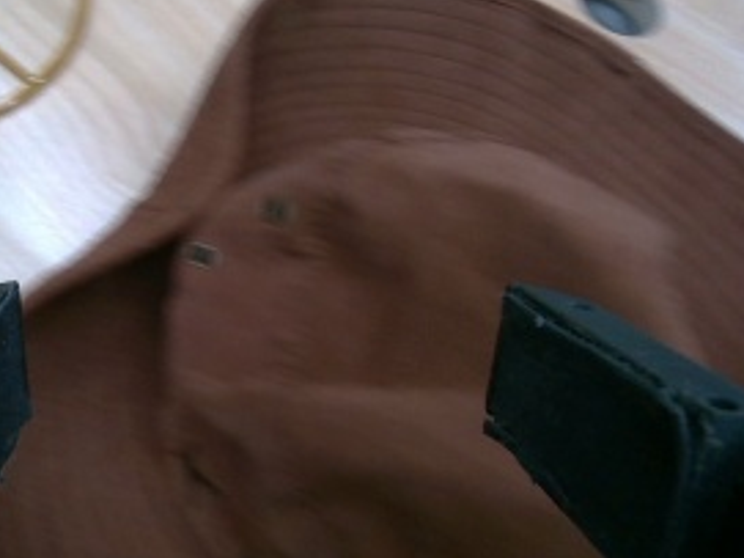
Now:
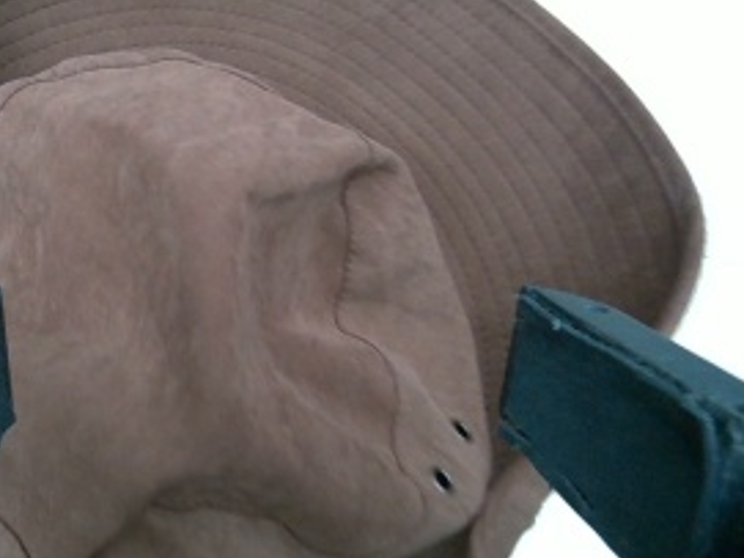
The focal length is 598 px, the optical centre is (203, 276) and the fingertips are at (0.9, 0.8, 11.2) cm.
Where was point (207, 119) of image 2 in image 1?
[568, 194]
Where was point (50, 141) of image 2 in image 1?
[419, 197]
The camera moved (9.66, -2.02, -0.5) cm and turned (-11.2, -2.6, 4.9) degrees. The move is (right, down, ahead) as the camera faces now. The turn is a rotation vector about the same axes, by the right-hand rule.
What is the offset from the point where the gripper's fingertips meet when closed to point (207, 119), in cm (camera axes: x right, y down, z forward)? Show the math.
Match in image 1: (568, 194)
Lens distortion: small
Without the rotation = (568, 194) rotated by (11.2, 2.6, -4.9) degrees = (613, 30)
Parallax in x = 613 - 207 = 406 px
Pixels from centre = 613 - 203 = 410 px
Depth = (focal length * move right - pixels from centre * move ahead) / parallax = (598 * 9.66 - 410 * (-0.5)) / 406 = (5776.68 - (-205)) / 406 = 5981.68 / 406 = 14.7 cm
Right of the camera = (x - centre x) * depth / focal length = (207 - 203) * 14.7 / 598 = 0.1 cm
Down from the camera = (y - centre y) * depth / focal length = (119 - 276) * 14.7 / 598 = -3.9 cm
Offset = (right, down, depth) - fingertips = (0.1, -3.9, 14.7) - (0.9, 0.8, 11.2) = (-0.8, -4.7, 3.5) cm
Between the fingers? no
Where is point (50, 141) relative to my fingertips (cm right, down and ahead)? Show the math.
Match in image 1: (419, 197)
Lens distortion: small
Without the rotation = (419, 197) rotated by (11.2, 2.6, -4.9) degrees = (449, 50)
Parallax in x = 449 - 50 = 399 px
Pixels from centre = 449 - 203 = 246 px
Depth = (focal length * move right - pixels from centre * move ahead) / parallax = (598 * 9.66 - 246 * (-0.5)) / 399 = (5776.68 - (-123)) / 399 = 5899.68 / 399 = 14.8 cm
Right of the camera = (x - centre x) * depth / focal length = (50 - 203) * 14.8 / 598 = -3.8 cm
Down from the camera = (y - centre y) * depth / focal length = (141 - 276) * 14.8 / 598 = -3.3 cm
Offset = (right, down, depth) - fingertips = (-3.8, -3.3, 14.8) - (0.9, 0.8, 11.2) = (-4.7, -4.1, 3.6) cm
Between the fingers? no
